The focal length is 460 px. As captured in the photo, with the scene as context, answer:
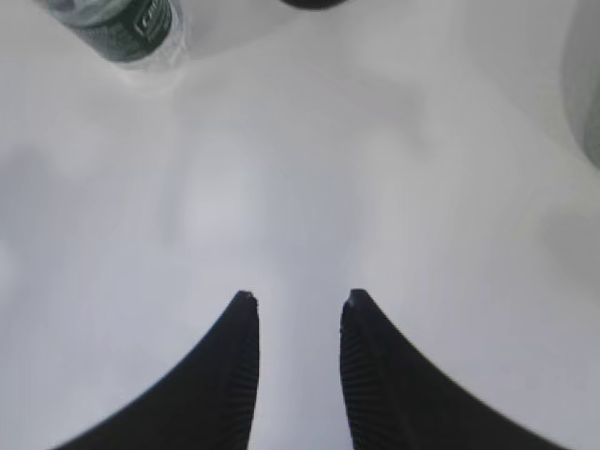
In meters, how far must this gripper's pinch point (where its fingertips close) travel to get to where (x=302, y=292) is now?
0.196

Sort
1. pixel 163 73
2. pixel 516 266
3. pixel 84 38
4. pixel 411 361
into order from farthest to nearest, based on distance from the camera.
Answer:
pixel 163 73, pixel 516 266, pixel 84 38, pixel 411 361

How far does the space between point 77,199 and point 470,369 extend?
294mm

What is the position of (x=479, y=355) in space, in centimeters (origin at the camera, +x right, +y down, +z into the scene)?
(11.6, 9.7, 30.3)

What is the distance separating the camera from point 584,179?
30.4cm

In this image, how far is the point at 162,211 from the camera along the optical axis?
32.6 cm

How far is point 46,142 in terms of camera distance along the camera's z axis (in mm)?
336

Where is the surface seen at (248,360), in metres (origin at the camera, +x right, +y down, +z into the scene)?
(-0.011, 0.033, 0.098)

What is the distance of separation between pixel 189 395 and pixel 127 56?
27.3cm

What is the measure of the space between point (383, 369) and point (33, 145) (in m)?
0.339

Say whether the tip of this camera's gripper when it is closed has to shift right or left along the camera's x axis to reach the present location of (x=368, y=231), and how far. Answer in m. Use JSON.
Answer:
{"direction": "right", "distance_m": 0.047}

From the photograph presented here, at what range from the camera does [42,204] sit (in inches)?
13.10

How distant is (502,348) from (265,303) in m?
0.158

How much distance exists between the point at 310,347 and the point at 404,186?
0.127 metres

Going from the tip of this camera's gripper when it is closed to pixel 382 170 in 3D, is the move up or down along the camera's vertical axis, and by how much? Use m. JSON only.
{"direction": "up", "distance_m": 0.051}

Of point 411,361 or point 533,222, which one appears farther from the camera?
point 533,222

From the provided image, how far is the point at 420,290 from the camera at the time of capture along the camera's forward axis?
308 millimetres

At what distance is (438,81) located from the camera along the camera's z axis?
31.7 cm

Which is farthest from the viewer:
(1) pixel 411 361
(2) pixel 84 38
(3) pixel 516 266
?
(3) pixel 516 266

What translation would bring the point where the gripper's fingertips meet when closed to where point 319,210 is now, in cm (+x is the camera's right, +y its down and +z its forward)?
(1.3, -2.3, 19.6)

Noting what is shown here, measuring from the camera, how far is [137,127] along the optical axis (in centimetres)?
33.2

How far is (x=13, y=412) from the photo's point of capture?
32.6cm

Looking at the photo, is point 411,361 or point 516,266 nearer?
point 411,361

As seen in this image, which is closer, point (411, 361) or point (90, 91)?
point (411, 361)

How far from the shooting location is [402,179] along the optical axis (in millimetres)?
314

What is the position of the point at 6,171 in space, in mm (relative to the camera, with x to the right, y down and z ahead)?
(-215, -26, 337)

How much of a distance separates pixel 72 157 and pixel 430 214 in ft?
0.840
